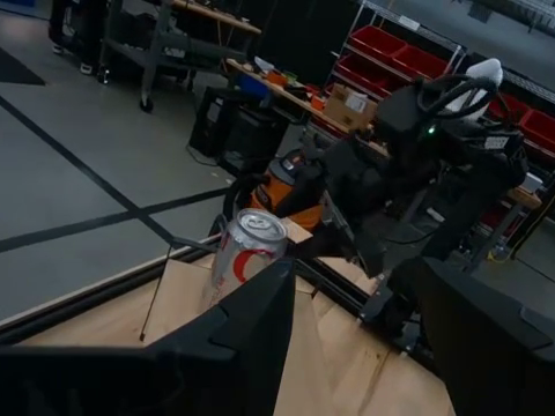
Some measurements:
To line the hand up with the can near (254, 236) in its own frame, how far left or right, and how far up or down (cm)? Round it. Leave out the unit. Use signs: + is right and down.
(-8, 9)

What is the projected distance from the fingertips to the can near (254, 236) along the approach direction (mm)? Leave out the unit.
239

